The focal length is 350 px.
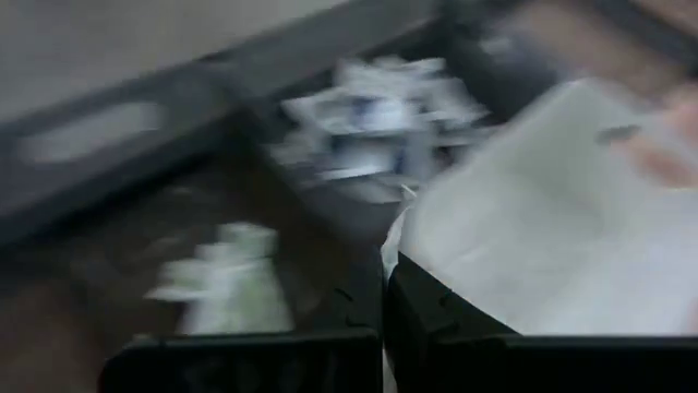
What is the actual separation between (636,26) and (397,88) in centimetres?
39.9

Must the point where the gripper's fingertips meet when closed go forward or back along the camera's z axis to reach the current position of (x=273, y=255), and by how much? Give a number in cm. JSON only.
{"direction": "forward", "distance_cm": 11.1}

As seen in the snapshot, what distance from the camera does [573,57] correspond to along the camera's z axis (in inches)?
15.40

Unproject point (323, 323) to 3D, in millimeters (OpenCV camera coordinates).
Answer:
(-5, 21, 61)

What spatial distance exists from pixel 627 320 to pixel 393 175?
0.180 m

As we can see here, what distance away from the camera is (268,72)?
22.8 centimetres

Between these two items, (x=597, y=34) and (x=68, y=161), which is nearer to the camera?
(x=68, y=161)

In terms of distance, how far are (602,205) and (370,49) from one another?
0.708 feet

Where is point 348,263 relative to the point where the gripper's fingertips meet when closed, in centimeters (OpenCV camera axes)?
(-1.2, 2.1, 11.2)

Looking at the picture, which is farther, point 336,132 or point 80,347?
point 336,132

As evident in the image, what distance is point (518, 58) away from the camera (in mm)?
268

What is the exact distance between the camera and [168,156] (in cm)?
22.0

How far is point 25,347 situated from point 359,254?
7.03 inches

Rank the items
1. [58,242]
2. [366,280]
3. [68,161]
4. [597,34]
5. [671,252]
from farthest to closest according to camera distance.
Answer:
[597,34], [671,252], [58,242], [68,161], [366,280]

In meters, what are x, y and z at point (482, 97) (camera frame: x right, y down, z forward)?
(0.111, -0.087, 0.300)

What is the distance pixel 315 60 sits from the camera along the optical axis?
0.249 m

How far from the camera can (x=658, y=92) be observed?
0.381 meters

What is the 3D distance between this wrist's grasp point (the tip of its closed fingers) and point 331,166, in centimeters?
13.5

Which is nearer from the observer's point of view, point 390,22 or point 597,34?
point 390,22

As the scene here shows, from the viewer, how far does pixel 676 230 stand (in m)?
0.237

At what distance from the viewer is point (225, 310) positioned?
7.19 inches

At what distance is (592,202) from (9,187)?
0.364 meters

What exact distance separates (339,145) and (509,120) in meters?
0.154

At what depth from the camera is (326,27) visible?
242mm

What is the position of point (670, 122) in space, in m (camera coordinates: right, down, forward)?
(0.329, -0.080, 0.362)

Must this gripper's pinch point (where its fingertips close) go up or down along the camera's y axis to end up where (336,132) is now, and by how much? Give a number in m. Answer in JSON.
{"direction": "up", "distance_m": 0.064}

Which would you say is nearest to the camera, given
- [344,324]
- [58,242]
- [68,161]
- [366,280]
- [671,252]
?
[344,324]
